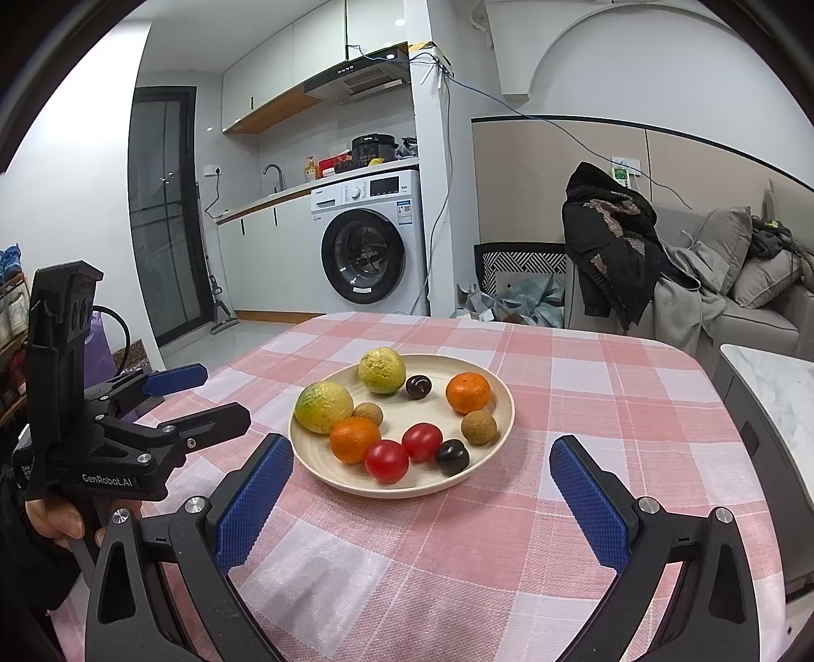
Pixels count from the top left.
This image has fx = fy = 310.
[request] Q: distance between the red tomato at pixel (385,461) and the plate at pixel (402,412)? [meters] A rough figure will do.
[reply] 0.09
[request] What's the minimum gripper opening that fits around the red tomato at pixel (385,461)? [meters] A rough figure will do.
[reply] 0.03
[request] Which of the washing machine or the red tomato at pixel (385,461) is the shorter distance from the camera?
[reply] red tomato
